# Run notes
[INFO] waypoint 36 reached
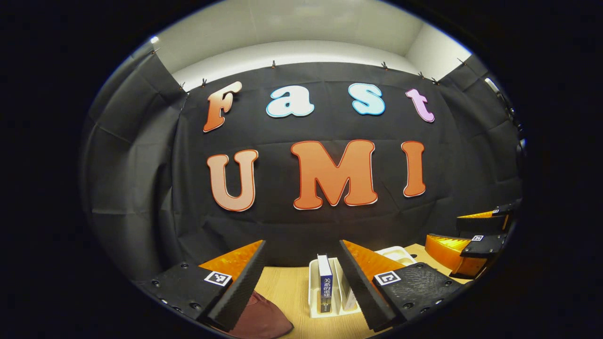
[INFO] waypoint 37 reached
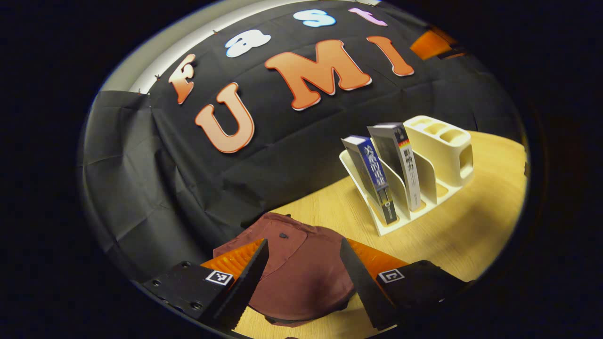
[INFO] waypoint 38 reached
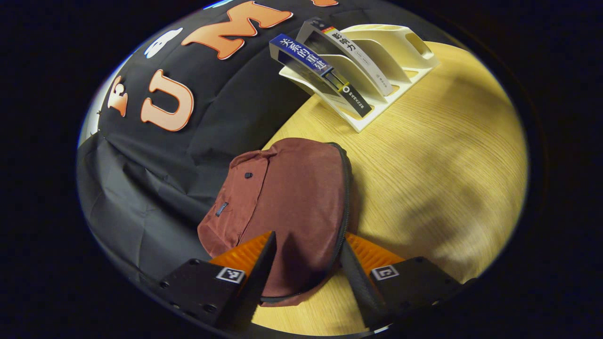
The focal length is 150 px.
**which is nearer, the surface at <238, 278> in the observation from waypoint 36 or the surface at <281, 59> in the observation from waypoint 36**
The surface at <238, 278> in the observation from waypoint 36.

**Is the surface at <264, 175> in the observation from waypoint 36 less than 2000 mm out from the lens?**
Yes.

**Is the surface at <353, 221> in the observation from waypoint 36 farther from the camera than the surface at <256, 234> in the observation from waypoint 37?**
Yes.

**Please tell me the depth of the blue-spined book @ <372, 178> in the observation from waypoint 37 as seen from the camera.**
295 mm.

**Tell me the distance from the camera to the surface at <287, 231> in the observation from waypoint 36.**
649 mm.

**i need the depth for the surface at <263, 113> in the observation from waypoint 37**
567 mm.

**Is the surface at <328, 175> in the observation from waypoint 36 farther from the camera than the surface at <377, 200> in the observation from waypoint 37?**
Yes.

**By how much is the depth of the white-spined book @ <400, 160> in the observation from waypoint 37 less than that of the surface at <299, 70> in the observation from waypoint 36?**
433 mm.

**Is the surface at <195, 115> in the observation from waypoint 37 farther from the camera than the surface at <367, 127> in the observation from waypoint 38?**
Yes.

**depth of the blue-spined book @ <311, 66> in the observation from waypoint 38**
183 mm.

